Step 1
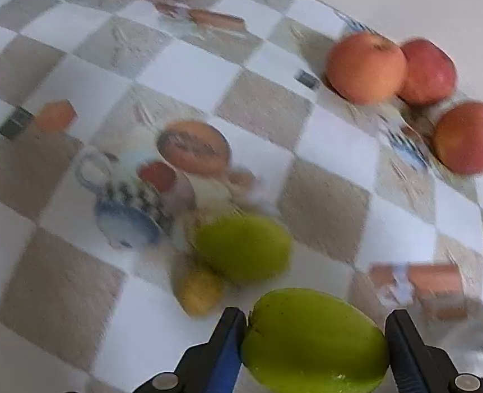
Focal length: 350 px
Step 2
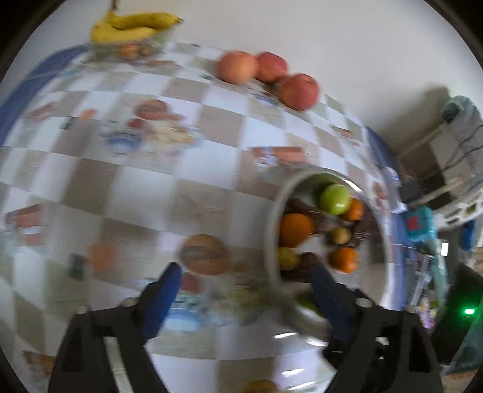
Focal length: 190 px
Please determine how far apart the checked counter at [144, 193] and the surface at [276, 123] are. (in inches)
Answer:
~8.6 inches
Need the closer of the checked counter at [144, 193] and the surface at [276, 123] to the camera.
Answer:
The checked counter at [144, 193]
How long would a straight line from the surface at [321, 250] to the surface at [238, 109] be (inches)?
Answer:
~9.3 inches
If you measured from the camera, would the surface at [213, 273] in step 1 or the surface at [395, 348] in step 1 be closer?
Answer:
The surface at [395, 348] in step 1
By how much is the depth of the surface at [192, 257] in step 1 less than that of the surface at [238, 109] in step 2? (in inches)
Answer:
1.9 inches
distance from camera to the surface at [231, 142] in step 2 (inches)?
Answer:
~9.0 inches
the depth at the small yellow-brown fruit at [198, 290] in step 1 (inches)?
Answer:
~6.8 inches
